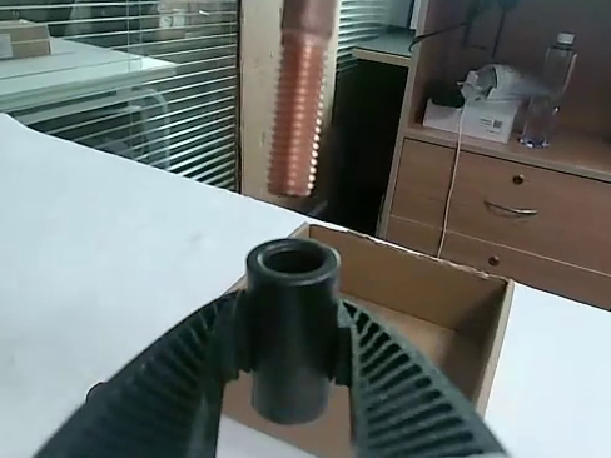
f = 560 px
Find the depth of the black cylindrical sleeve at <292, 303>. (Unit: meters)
Maybe 0.119 m.
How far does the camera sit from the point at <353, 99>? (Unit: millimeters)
Roughly 1538 mm from the viewpoint.
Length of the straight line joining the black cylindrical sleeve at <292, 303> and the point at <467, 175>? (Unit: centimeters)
Around 103.9 cm.
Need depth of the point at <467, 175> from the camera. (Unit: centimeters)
About 110.0 cm.
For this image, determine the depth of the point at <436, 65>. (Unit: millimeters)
Estimated at 1131 mm.
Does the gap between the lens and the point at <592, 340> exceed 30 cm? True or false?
true
